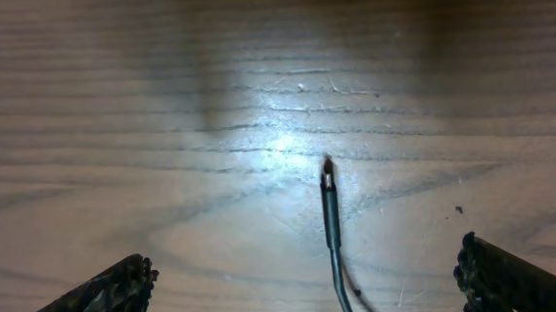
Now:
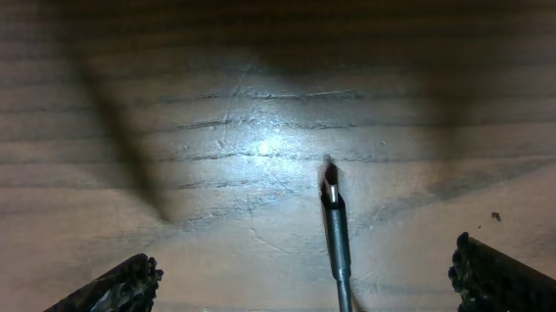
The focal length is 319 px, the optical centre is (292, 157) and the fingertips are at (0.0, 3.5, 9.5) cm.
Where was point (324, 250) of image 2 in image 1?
[322, 229]
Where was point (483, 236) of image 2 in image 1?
[450, 226]
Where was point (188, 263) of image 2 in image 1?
[219, 233]
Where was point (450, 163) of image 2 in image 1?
[418, 163]
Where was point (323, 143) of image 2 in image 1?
[322, 143]
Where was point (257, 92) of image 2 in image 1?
[277, 105]
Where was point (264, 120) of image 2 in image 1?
[281, 125]
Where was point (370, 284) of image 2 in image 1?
[361, 263]
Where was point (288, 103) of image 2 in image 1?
[298, 114]
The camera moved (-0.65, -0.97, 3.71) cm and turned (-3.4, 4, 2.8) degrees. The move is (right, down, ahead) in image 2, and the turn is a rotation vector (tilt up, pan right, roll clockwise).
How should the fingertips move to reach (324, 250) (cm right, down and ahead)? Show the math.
In image 1: (322, 229)
Lens distortion: small
Corrected for the turn = (322, 229) rotated by (3.4, -4, -2.8) degrees = (302, 208)
Disparity in y = 208 − 250 = -42 px
Pixels from centre = 208 − 157 = 51 px
Depth = (focal length × move down − pixels from centre × move ahead) / disparity = (319 × (-0.97) − 51 × 3.71) / (-42) = (-309.43 − 189.21) / (-42) = -498.64 / (-42) = 11.9 cm
Right of the camera = (x − centre x) × depth / focal length = (324 − 292) × 11.9 / 319 = 1.2 cm
Down from the camera = (y − centre y) × depth / focal length = (250 − 157) × 11.9 / 319 = 3.5 cm
Offset = (right, down, depth) − fingertips = (1.2, 3.5, 11.9) − (0.0, 3.5, 9.5) = (1.2, 0.0, 2.4) cm
Would closing now pinch that exact spot? no
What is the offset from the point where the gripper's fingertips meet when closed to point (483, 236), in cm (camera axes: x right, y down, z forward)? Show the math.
In image 1: (450, 226)
Lens distortion: small
Corrected for the turn = (450, 226) rotated by (3.4, -4, -2.8) degrees = (424, 198)
Disparity in x = 424 − 483 = -59 px
Pixels from centre = 424 − 292 = 132 px
Depth = (focal length × move right − pixels from centre × move ahead) / disparity = (319 × (-0.65) − 132 × 3.71) / (-59) = (-207.35 − 489.72) / (-59) = -697.07 / (-59) = 11.8 cm
Right of the camera = (x − centre x) × depth / focal length = (483 − 292) × 11.8 / 319 = 7.1 cm
Down from the camera = (y − centre y) × depth / focal length = (236 − 157) × 11.8 / 319 = 2.9 cm
Offset = (right, down, depth) − fingertips = (7.1, 2.9, 11.8) − (0.0, 3.5, 9.5) = (7.1, -0.6, 2.3) cm
Would closing now pinch that exact spot? no
